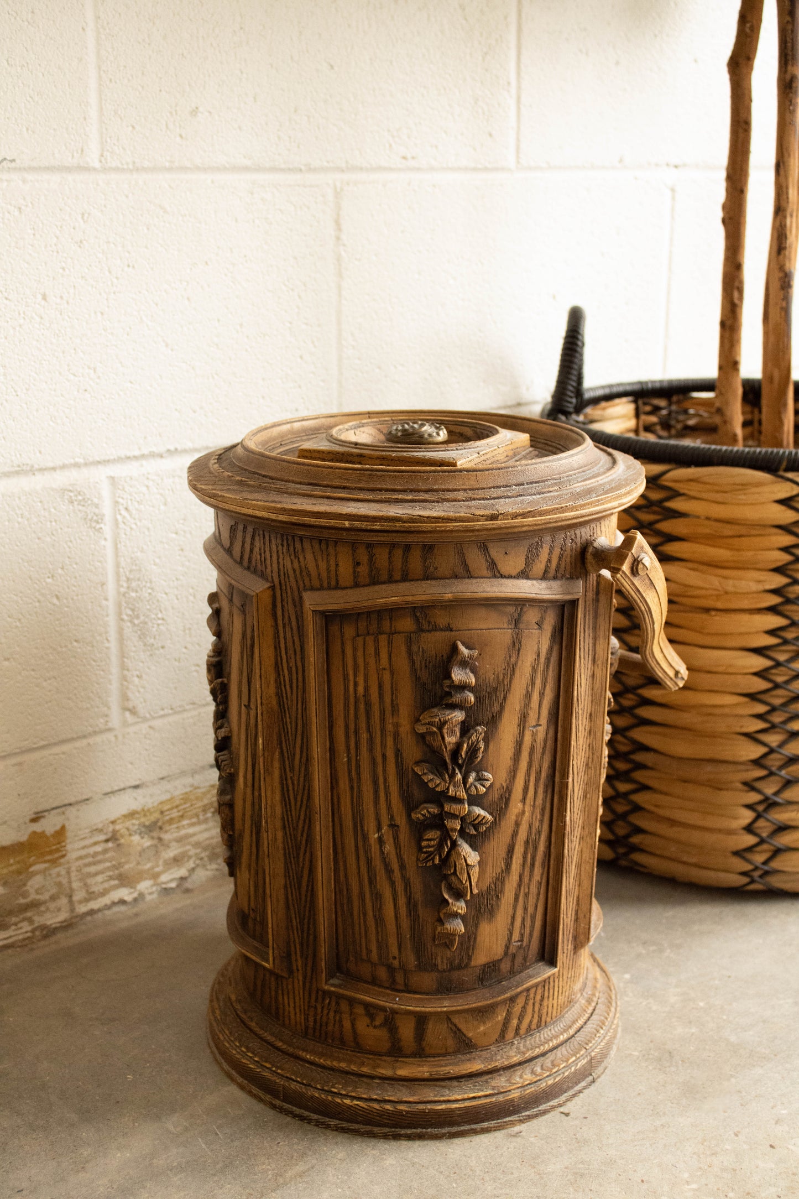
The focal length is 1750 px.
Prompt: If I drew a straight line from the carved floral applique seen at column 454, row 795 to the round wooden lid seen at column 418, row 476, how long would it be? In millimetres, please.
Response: 175 mm

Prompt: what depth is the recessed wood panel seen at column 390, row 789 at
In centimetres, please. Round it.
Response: 96 cm

